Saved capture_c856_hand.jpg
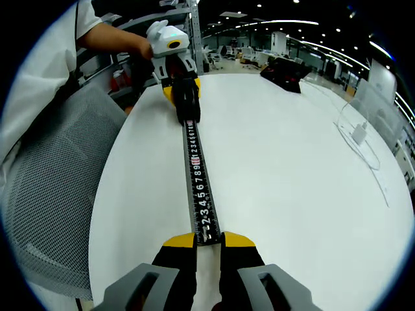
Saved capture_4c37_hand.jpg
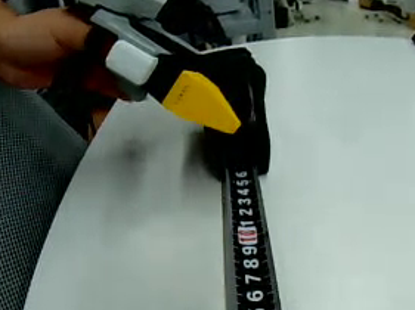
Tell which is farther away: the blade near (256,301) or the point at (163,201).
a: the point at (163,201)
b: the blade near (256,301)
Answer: a: the point at (163,201)
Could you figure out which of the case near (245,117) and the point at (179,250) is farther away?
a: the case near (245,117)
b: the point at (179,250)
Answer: a: the case near (245,117)
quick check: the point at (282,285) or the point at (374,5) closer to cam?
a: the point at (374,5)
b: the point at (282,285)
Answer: b: the point at (282,285)
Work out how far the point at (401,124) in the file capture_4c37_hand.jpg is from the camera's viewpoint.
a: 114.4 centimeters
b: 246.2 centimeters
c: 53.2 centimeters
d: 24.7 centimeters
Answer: d: 24.7 centimeters
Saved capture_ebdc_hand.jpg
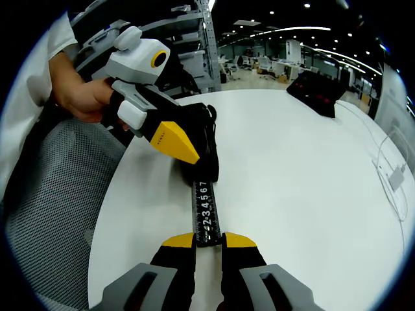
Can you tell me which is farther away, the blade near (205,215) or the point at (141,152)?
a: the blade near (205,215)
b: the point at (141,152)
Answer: b: the point at (141,152)
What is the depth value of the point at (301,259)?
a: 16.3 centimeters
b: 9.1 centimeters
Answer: b: 9.1 centimeters
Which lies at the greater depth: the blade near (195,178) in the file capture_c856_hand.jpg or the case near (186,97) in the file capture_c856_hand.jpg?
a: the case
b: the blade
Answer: a: the case
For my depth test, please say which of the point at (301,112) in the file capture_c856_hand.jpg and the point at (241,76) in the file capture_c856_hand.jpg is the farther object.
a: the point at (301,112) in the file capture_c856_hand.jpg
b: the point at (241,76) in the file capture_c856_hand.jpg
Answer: b: the point at (241,76) in the file capture_c856_hand.jpg
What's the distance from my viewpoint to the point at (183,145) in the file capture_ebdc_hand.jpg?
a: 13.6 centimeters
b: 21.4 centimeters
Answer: a: 13.6 centimeters
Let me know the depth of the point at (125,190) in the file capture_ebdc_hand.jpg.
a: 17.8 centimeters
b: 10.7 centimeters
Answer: a: 17.8 centimeters
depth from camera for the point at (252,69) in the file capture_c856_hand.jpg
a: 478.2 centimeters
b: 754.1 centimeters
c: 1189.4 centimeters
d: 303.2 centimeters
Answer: d: 303.2 centimeters
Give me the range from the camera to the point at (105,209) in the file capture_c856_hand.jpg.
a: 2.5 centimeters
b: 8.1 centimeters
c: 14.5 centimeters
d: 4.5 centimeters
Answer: c: 14.5 centimeters
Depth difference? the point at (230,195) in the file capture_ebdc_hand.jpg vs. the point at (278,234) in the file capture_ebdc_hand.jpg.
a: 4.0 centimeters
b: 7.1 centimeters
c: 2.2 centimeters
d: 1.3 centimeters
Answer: a: 4.0 centimeters
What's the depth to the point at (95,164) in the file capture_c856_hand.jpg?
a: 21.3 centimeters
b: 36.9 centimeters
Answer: a: 21.3 centimeters
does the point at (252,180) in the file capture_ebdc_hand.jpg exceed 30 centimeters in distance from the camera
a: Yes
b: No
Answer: b: No
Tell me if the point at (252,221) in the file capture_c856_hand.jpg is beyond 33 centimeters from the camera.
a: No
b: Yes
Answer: a: No
